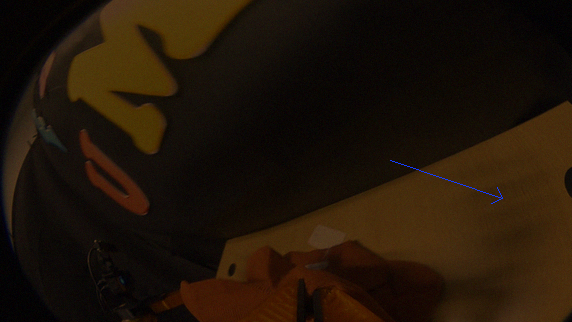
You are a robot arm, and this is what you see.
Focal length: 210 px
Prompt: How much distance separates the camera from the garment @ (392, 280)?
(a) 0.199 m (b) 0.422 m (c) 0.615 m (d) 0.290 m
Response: a

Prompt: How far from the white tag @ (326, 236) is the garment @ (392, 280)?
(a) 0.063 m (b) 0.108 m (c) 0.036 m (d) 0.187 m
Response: d

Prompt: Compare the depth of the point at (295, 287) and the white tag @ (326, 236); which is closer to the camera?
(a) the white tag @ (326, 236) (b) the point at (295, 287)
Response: b

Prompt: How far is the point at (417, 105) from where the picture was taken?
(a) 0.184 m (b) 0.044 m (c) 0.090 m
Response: a

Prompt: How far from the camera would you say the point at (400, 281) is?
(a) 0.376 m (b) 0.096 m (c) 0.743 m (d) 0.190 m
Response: d

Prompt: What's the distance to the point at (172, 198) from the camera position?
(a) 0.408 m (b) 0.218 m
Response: a

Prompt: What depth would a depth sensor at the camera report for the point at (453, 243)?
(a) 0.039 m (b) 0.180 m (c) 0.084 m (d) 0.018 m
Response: b

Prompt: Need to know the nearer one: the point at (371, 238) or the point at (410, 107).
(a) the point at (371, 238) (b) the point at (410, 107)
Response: b

